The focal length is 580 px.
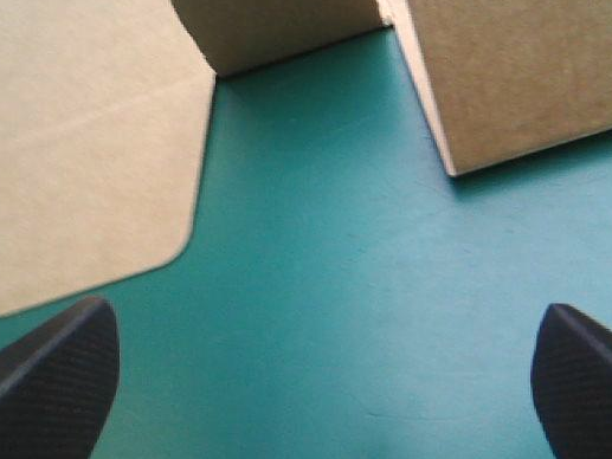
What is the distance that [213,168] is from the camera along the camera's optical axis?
295 millimetres

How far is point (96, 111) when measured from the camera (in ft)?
1.093

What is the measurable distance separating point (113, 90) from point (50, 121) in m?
0.041

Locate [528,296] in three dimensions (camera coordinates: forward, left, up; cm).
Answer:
(22.7, -8.6, -2.6)

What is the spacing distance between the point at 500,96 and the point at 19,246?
0.247 m

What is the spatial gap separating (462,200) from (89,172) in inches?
7.72

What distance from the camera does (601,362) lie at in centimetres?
9.7

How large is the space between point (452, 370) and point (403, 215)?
0.068 m

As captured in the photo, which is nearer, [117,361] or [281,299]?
[117,361]

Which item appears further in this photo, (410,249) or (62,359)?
(410,249)

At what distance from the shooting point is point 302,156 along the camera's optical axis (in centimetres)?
28.2

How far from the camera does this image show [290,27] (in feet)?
0.926

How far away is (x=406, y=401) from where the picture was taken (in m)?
0.226

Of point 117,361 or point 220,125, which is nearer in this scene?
point 117,361

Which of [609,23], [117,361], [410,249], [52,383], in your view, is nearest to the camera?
[52,383]

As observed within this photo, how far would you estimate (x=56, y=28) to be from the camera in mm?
370

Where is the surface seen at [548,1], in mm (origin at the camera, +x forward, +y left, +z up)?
(201, -86, 80)

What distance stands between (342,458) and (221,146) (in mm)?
158

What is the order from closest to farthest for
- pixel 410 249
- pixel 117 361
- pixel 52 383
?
1. pixel 52 383
2. pixel 117 361
3. pixel 410 249

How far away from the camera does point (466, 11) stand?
200 mm

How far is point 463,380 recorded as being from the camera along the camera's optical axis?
0.730 feet

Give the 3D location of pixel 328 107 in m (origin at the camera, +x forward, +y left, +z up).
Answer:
(0.289, -0.011, 0.061)

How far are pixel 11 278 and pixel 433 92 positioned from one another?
228mm
